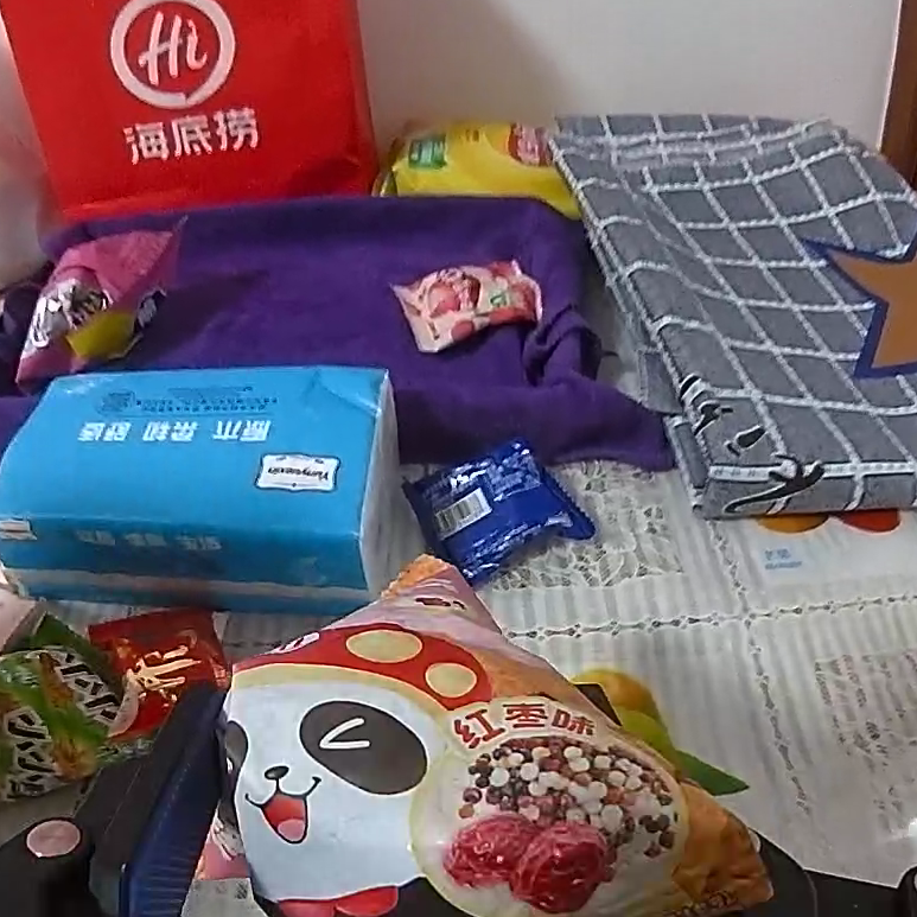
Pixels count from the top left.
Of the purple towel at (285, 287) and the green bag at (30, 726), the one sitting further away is the purple towel.
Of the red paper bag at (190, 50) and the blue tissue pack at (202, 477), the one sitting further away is the red paper bag.
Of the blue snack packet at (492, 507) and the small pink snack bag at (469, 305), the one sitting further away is the small pink snack bag.
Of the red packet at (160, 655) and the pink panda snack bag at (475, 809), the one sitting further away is the red packet.
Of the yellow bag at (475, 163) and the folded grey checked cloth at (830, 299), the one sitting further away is the yellow bag.
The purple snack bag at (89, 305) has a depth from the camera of 36.4 cm.
